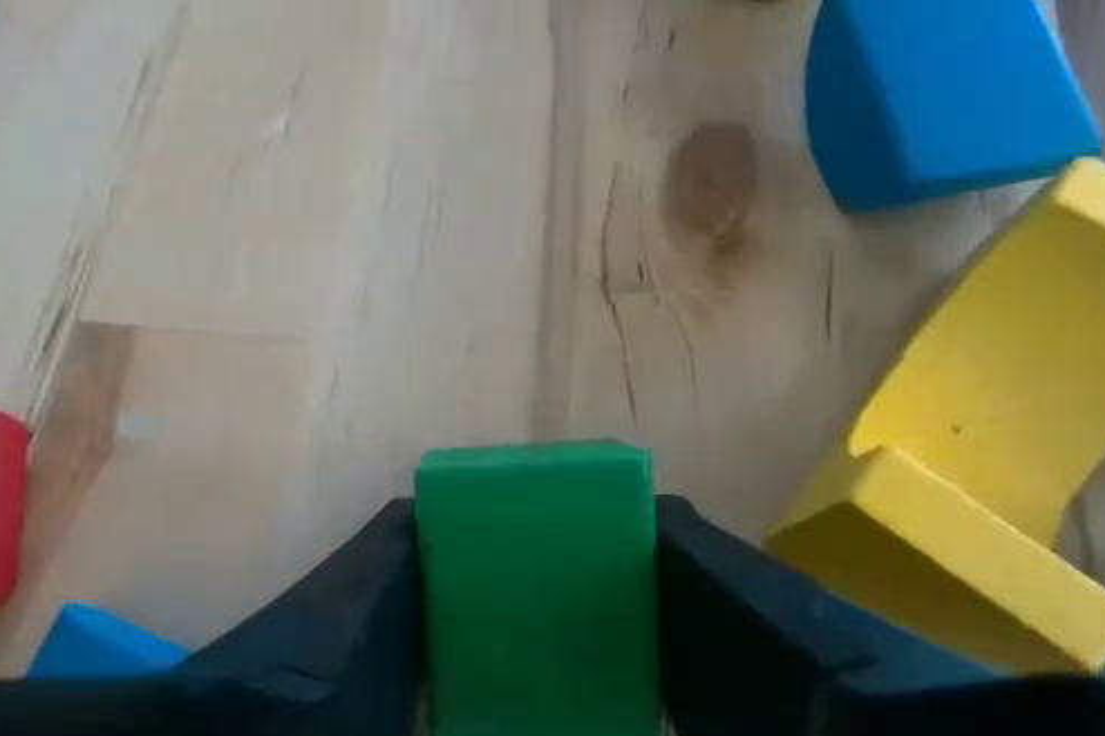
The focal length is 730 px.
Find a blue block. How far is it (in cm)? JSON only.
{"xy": [945, 104], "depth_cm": 10.9}
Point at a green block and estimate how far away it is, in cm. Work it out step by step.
Pixel: (533, 513)
Edges: (427, 629), (655, 622)
Apparent size = √((655 - 427)² + (629 - 622)²) = 228 px
Actual size ≈ 2.8 cm
Distance from the camera = focal length × actual size / apparent size = 730 × 2.8 / 228 = 9.0 cm
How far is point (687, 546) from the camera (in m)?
0.09
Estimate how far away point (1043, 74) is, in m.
0.11
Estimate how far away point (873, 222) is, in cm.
12.5
